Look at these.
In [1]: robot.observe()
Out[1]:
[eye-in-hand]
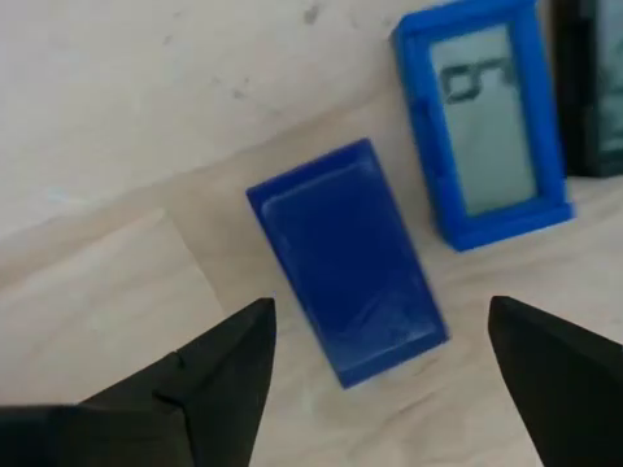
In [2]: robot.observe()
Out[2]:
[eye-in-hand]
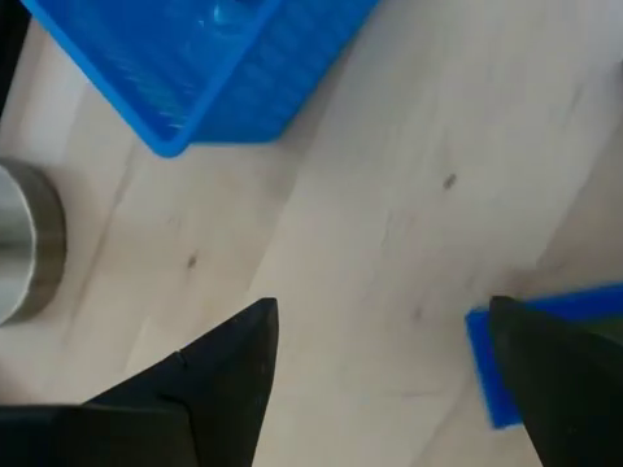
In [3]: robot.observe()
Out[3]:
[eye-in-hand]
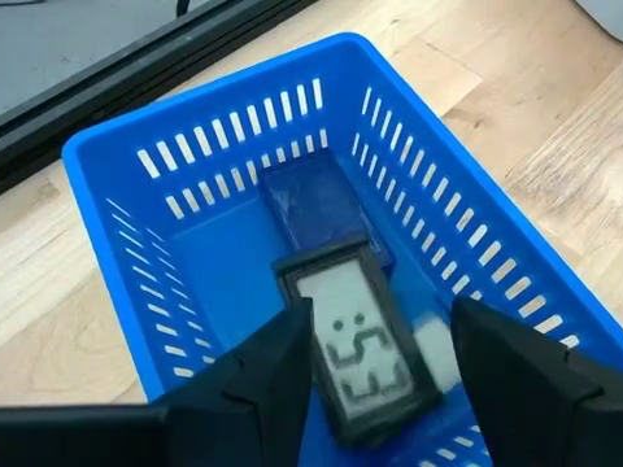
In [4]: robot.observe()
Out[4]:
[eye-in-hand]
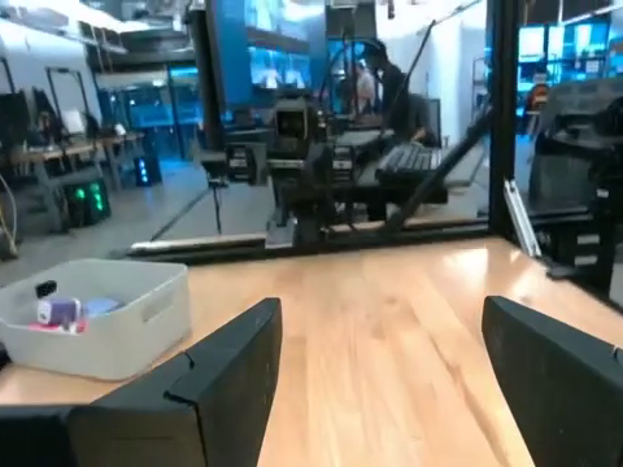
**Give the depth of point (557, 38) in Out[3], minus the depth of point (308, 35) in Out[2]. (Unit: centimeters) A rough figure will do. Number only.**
9

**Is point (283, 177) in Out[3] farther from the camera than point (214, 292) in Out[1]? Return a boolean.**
True

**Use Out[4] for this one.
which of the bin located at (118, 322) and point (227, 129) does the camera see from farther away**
point (227, 129)

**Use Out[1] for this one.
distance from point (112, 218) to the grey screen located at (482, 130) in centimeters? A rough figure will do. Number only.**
12

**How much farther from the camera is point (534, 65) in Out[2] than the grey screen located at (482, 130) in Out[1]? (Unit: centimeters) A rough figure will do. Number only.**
2

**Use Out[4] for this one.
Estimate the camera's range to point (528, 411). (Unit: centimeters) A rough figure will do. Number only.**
8

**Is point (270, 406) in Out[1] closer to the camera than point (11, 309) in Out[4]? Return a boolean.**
True

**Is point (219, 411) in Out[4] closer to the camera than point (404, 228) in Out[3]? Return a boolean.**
True

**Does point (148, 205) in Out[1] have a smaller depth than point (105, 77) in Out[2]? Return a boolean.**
True

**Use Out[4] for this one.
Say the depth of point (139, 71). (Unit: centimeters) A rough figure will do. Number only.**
442

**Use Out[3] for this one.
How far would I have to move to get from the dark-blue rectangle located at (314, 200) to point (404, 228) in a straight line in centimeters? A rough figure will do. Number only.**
4

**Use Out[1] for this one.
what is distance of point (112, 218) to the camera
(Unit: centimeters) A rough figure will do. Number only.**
14

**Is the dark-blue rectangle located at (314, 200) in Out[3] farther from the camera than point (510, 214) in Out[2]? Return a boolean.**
True

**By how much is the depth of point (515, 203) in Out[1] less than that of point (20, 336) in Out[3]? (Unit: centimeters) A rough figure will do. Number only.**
5

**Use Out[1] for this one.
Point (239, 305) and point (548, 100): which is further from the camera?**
point (239, 305)

